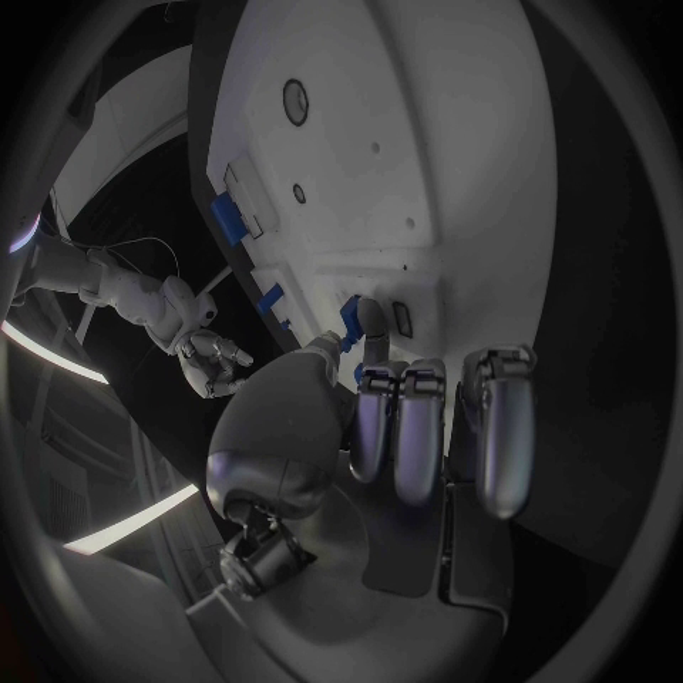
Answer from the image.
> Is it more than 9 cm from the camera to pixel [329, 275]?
Yes
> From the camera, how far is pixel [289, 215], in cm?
Depth: 16.3 cm.
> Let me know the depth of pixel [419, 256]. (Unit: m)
Approximately 0.099 m.
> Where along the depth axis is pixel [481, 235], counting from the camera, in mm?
It's roughly 66 mm from the lens.
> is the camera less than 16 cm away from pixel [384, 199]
Yes
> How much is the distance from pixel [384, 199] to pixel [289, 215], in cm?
Straight line: 11.4 cm.
